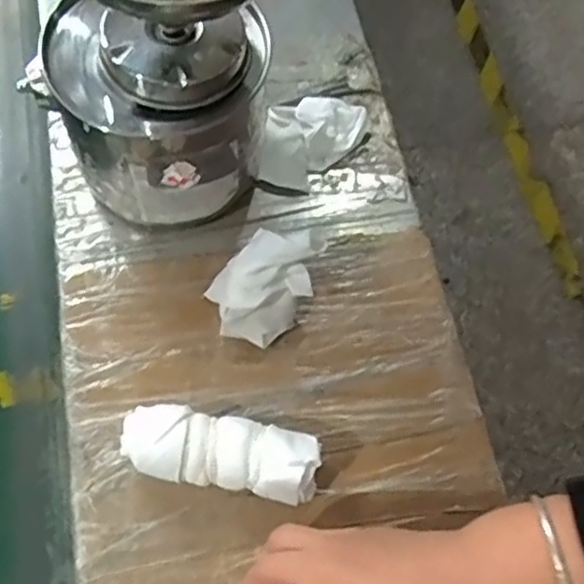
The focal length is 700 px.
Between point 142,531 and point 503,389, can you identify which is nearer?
point 142,531

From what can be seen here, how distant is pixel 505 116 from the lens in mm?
1651

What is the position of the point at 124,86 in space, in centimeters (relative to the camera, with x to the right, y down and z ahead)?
(-10.2, -12.5, 42.8)

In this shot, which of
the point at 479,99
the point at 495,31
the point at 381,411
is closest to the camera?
the point at 381,411

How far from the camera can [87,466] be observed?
0.437m

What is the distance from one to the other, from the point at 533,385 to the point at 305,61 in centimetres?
82.7

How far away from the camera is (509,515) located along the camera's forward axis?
0.345m

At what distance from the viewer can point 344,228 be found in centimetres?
52.4

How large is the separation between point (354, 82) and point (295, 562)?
394mm

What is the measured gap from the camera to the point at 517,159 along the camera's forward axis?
1.552 m

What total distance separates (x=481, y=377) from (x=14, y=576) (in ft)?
3.022

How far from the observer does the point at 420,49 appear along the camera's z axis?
1595mm

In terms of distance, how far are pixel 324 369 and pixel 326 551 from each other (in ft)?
0.471

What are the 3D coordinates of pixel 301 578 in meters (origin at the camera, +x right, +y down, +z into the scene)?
(0.005, 0.143, 0.345)

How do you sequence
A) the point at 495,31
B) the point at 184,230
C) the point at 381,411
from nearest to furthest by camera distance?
the point at 381,411 < the point at 184,230 < the point at 495,31

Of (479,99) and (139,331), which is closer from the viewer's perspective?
(139,331)

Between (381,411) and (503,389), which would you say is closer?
(381,411)

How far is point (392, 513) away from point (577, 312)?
3.434 feet

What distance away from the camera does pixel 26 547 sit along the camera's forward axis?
44.1 centimetres

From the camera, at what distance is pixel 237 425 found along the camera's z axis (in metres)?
0.413

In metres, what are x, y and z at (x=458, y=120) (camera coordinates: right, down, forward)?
(0.367, -0.380, 1.565)

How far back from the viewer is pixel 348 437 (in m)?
0.452

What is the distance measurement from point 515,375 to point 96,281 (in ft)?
2.893
